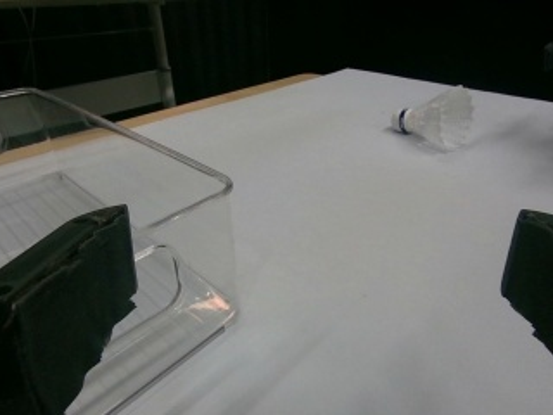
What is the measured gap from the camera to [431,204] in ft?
0.959

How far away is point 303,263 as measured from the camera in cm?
23.4

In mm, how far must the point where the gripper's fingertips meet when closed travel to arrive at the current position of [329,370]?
89

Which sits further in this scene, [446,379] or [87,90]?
[87,90]

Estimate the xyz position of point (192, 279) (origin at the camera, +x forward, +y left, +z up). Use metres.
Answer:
(0.163, 0.036, -0.031)

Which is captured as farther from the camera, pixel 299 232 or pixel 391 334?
pixel 299 232

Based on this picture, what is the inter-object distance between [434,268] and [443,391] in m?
0.083

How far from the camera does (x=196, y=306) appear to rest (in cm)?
17.1

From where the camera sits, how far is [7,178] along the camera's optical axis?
0.334 metres

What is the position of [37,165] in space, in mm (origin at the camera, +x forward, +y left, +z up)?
(352, 223, 39)

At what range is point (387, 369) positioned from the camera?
0.560 feet

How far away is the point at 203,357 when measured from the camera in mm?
178

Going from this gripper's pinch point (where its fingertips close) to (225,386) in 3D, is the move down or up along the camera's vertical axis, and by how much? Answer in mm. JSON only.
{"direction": "down", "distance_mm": 71}

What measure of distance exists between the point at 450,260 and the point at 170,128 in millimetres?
338

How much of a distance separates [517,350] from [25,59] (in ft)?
5.818

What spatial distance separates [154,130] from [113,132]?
22.2 cm

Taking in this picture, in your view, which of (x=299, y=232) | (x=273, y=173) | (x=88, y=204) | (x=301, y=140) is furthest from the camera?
(x=301, y=140)

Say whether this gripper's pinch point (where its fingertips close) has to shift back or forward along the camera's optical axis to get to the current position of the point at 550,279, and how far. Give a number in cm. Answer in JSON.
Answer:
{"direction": "back", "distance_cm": 3.9}

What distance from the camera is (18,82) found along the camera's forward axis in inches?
57.46

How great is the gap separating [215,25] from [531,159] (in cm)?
148.9

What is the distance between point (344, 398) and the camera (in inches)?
6.27

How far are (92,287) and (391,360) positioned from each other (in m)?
0.147

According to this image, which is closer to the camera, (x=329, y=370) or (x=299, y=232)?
(x=329, y=370)

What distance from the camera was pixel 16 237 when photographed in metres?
0.260

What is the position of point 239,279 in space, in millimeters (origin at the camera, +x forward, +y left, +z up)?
(222, 22, -42)

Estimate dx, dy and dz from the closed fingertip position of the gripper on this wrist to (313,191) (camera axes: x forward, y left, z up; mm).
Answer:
(198, -19, 21)

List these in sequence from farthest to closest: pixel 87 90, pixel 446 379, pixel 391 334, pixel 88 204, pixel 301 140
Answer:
pixel 87 90, pixel 301 140, pixel 88 204, pixel 391 334, pixel 446 379
